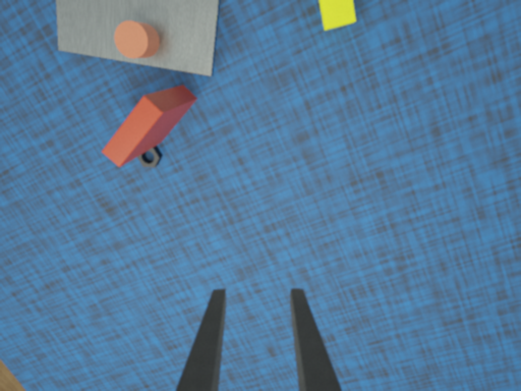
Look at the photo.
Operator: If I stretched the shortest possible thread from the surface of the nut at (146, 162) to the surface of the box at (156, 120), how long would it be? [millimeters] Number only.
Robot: 8
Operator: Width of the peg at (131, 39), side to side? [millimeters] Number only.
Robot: 37
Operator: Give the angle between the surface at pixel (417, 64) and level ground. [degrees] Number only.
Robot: 0
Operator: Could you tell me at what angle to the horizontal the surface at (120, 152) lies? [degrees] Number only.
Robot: 0
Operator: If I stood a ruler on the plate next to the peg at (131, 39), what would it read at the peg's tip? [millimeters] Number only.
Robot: 32
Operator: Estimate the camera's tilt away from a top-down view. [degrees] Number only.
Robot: 22
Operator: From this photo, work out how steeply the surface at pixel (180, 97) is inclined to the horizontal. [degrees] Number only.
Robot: 90
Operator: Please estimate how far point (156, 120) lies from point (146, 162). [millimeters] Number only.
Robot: 138
